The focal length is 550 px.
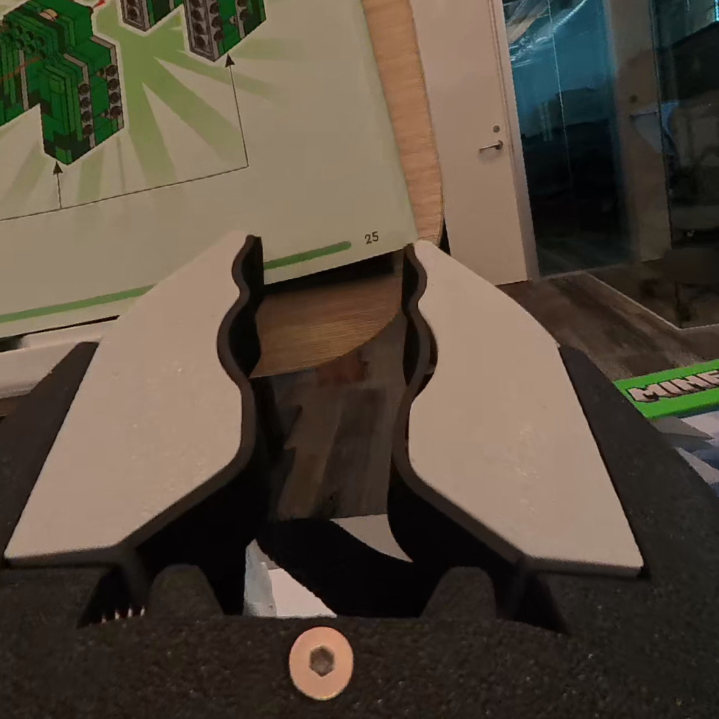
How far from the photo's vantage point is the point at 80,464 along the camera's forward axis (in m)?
0.072

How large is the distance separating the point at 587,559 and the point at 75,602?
0.056 metres

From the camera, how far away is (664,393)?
0.839ft

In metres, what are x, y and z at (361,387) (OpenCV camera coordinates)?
(0.004, 0.096, 2.392)

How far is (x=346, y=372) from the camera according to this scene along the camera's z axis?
242.0 centimetres

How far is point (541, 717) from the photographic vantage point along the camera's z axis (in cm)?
5.2

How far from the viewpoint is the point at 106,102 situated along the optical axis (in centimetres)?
14.9

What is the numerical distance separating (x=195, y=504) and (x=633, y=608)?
0.050 meters

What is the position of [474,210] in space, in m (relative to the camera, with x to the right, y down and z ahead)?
(0.732, -0.980, 3.453)

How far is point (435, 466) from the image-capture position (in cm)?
7.6

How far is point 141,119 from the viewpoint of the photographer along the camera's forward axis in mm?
148

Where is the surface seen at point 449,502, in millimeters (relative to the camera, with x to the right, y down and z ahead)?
(11, 17, 71)

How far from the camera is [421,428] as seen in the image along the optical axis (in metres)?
0.080

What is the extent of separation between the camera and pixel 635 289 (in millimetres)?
2775
